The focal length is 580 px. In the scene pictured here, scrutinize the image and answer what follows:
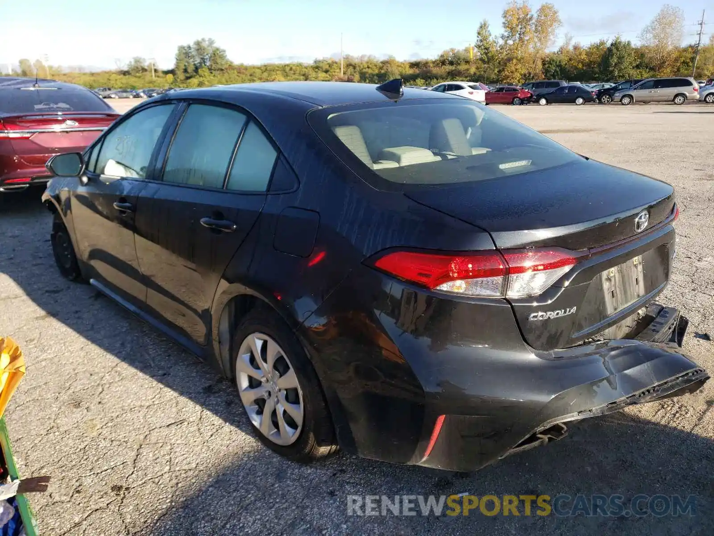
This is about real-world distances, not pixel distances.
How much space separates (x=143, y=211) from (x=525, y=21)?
71.1m

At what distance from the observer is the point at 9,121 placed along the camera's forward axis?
653cm

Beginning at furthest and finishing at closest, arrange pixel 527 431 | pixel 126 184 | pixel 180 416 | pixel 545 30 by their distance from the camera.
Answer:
pixel 545 30, pixel 126 184, pixel 180 416, pixel 527 431

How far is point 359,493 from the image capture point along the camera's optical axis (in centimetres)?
246

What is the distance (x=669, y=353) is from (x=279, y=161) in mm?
1850

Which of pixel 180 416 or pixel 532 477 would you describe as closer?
pixel 532 477

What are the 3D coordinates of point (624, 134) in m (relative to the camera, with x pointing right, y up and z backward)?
(7.26, 3.62, -15.65)

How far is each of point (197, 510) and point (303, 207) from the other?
4.35 ft

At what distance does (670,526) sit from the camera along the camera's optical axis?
223 centimetres

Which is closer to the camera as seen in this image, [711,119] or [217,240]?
[217,240]

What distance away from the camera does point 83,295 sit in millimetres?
4773

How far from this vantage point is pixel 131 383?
3379mm

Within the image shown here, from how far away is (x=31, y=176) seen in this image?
21.9ft

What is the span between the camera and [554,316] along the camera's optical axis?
204 cm

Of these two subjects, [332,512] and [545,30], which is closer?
[332,512]

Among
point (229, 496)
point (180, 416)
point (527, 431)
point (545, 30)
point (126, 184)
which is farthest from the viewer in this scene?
point (545, 30)

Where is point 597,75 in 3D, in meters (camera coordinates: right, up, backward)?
(22.97, 18.37, -55.00)

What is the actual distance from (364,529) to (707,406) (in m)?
1.94

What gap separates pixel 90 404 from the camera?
317 cm

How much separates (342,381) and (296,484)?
0.61 metres

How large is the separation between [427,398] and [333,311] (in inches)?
19.0

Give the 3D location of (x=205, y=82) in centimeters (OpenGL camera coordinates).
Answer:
(-2006, 2463, -7656)

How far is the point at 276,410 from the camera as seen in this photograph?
2639mm
